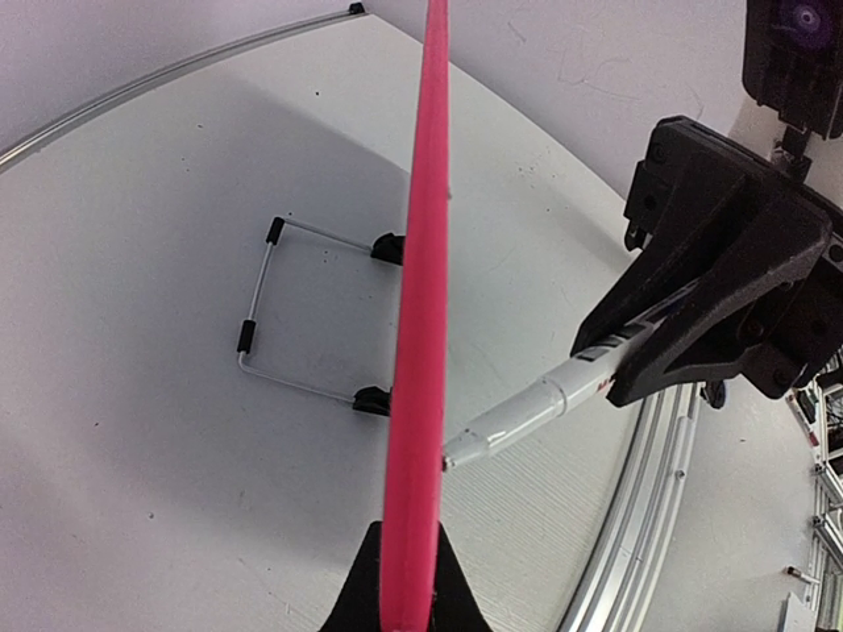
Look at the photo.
To avoid the white marker seen at column 584, row 375, the gripper should sidestep left.
From the camera's view, relative to the red strip seen at column 416, row 400, the white marker seen at column 584, row 375 is on the right.
depth from camera, the red strip seen at column 416, row 400 vs the white marker seen at column 584, row 375: closer
